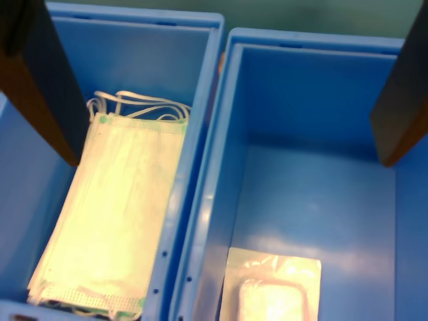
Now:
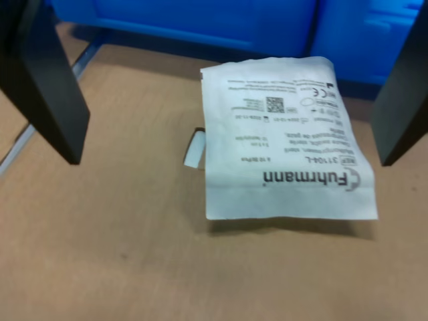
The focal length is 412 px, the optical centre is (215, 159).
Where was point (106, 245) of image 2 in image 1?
out of view
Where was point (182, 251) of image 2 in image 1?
out of view
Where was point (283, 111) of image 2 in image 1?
out of view
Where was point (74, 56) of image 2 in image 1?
out of view
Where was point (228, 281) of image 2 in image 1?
out of view
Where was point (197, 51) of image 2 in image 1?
out of view
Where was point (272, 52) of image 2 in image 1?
out of view
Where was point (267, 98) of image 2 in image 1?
out of view
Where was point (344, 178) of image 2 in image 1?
out of view
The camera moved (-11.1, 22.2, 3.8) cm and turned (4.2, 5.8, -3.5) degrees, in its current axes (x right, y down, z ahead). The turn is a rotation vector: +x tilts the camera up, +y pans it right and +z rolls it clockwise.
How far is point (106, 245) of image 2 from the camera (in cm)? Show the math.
In image 1: out of view, so can't triangulate
Depth ~ 17.2 cm
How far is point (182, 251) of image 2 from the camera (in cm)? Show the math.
In image 1: out of view, so can't triangulate
Depth ~ 17.2 cm
